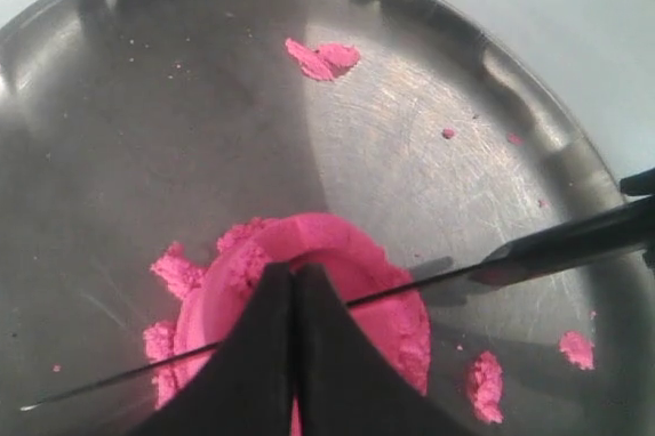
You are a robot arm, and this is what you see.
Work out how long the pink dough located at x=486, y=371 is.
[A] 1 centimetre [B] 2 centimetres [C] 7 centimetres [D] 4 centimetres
B
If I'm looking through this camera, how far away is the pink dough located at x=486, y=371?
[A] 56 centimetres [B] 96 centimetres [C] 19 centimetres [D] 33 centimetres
C
